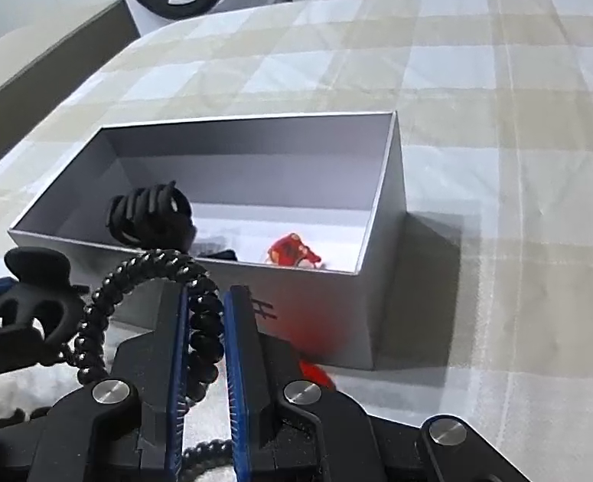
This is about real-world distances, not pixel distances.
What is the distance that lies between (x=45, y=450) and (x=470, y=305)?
18.4 centimetres

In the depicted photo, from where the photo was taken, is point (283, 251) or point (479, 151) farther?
point (479, 151)

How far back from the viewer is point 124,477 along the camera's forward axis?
0.221 ft

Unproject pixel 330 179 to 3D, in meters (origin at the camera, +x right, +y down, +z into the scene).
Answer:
(0.018, -0.032, 0.248)

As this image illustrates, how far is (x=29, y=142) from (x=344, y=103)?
33.2 cm

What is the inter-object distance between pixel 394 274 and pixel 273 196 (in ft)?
0.292

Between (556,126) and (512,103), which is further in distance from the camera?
(512,103)

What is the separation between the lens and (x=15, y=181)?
0.379 meters

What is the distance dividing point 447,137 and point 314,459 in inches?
10.03

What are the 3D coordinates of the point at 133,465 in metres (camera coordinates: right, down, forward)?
(-0.024, 0.037, 0.067)

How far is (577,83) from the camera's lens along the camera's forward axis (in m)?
0.294

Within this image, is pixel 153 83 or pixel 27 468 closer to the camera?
pixel 27 468

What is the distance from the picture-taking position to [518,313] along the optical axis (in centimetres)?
19.3

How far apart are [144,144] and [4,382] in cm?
16.6

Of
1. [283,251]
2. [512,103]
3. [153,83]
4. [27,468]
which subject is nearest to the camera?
[27,468]

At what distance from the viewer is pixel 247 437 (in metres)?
0.075

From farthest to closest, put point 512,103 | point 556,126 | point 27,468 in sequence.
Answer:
point 512,103 > point 556,126 > point 27,468

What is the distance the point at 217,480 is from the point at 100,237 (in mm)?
168

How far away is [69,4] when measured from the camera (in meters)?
1.561

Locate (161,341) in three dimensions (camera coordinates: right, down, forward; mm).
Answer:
(-27, 21, 94)

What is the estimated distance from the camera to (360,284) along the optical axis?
0.154m

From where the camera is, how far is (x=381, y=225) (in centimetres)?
18.0

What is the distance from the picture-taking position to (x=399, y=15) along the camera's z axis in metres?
0.440
